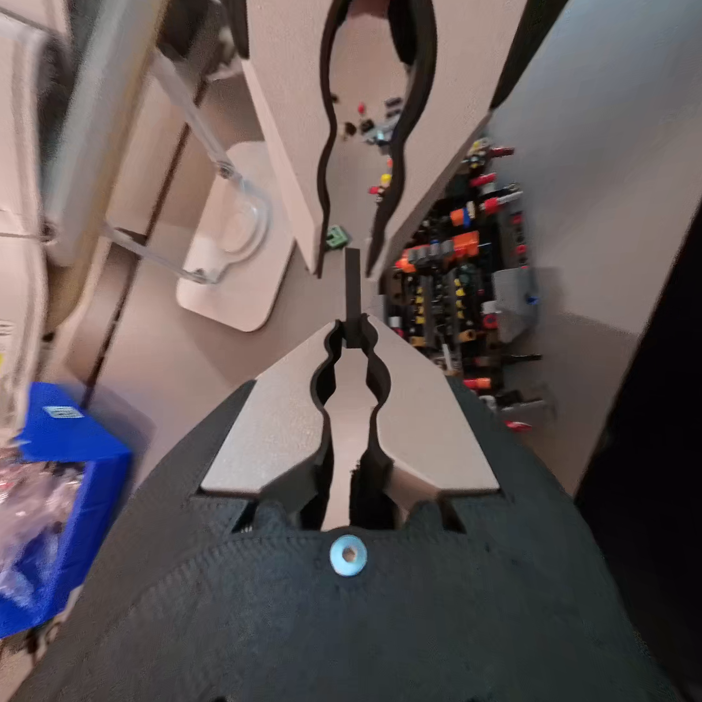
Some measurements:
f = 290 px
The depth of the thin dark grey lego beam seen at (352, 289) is 14 cm.
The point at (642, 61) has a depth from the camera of 21 cm.
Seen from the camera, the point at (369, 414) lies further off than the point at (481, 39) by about 19 cm.
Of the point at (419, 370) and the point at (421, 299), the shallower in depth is the point at (419, 370).
